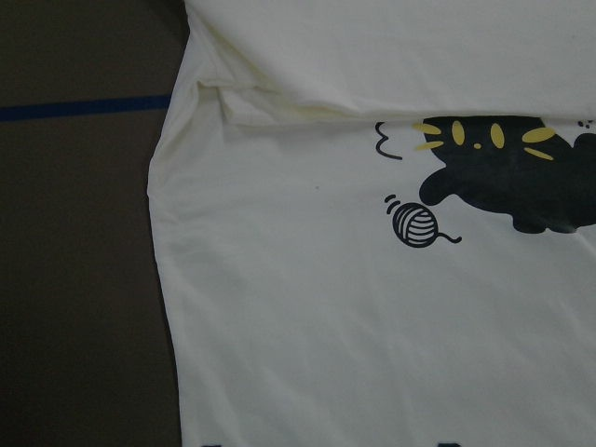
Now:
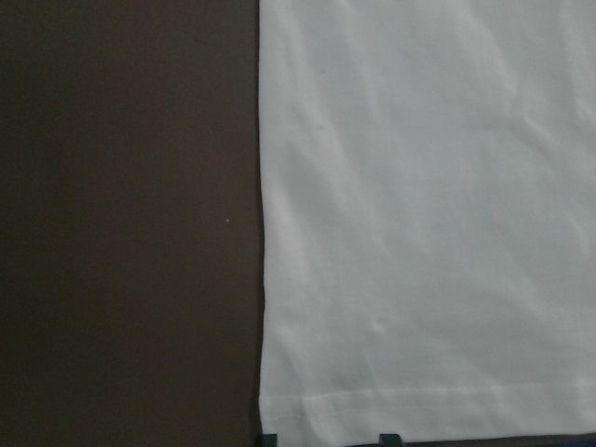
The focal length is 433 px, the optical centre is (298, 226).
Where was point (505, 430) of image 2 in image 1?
out of view
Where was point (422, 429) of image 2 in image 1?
out of view
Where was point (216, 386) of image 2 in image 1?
out of view
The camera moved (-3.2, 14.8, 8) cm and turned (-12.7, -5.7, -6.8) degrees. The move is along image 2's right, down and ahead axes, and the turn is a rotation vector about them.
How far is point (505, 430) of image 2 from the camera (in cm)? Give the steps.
Match in image 1: out of view, so can't triangulate
Estimated depth ~ 16.7 cm
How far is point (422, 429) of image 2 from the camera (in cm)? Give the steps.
Match in image 1: out of view, so can't triangulate
Estimated depth ~ 16.4 cm
